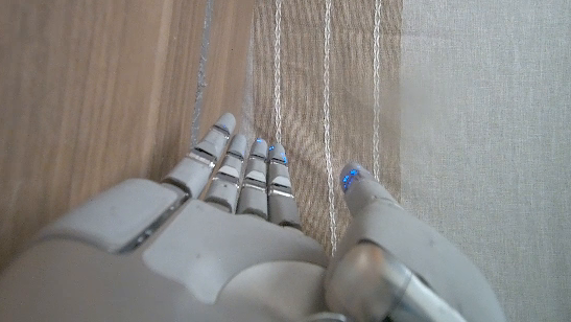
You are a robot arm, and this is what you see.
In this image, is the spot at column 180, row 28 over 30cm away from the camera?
No.

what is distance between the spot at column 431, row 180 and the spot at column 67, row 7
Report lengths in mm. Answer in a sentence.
The real-world distance between the spot at column 431, row 180 and the spot at column 67, row 7 is approximately 587mm.

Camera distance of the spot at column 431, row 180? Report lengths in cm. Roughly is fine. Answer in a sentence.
The range from the camera to the spot at column 431, row 180 is 51cm.

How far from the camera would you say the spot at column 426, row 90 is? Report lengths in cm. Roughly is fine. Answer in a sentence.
In this image, the depth of the spot at column 426, row 90 is roughly 50cm.

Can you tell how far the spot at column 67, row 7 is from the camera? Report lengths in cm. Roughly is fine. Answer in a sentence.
Seen from the camera, the spot at column 67, row 7 lies at a depth of 8cm.

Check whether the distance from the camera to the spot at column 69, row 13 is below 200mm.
Yes.

